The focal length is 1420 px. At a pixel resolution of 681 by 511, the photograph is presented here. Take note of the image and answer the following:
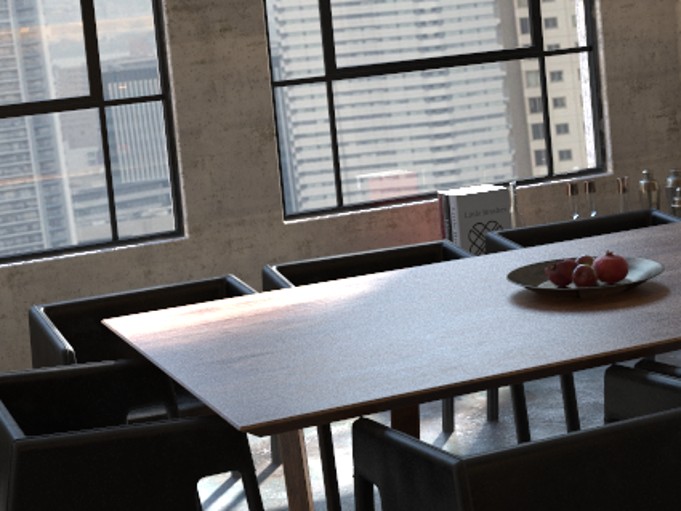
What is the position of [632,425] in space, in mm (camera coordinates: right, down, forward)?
(578, 334, 2870)

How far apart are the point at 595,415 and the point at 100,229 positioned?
92.2 inches

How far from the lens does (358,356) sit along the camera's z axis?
350cm

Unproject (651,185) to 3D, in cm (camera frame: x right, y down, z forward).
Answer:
(148, -34, 678)

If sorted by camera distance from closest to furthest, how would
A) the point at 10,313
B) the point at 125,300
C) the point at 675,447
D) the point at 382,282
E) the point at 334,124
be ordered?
the point at 675,447
the point at 382,282
the point at 125,300
the point at 10,313
the point at 334,124

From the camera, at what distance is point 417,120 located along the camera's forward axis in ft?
22.5

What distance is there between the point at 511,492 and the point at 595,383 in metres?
3.11

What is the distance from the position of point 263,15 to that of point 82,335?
2.29m

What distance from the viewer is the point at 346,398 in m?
3.15

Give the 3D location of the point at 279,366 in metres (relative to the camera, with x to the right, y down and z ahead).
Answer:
(-0.15, 0.26, 3.47)

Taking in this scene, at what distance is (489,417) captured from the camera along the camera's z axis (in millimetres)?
5415

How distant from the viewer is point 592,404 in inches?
217

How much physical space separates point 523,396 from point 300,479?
0.89 meters

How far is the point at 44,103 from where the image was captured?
242 inches

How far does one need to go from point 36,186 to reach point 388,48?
5.88ft

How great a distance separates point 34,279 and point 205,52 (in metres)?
1.25

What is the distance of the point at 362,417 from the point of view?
3.19 m

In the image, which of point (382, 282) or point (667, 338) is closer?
point (667, 338)

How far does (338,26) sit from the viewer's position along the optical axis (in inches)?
261

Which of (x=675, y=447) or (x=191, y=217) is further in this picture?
(x=191, y=217)

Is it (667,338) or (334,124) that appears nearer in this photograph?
(667,338)

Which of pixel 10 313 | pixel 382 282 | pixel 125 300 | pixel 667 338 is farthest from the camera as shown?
pixel 10 313

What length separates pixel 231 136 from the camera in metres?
6.43
